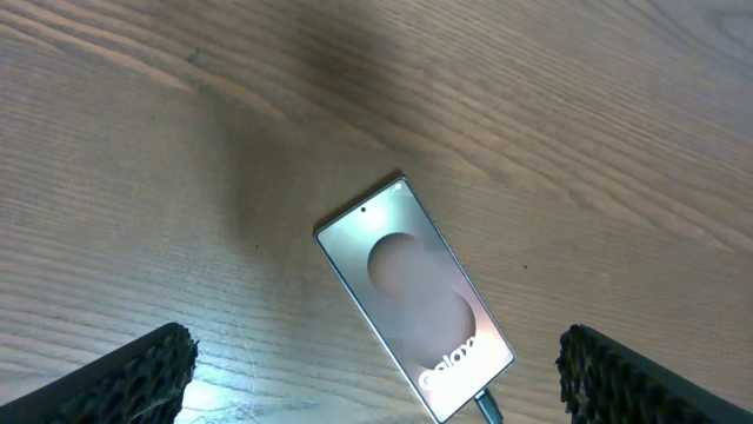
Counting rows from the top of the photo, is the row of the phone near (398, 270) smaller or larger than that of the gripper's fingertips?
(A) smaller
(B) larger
A
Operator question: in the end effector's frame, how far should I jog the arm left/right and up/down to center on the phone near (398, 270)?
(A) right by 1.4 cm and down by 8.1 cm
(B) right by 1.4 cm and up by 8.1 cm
A
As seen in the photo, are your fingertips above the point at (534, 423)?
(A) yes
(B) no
A
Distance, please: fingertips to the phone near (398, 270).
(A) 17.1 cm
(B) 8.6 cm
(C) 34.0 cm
A
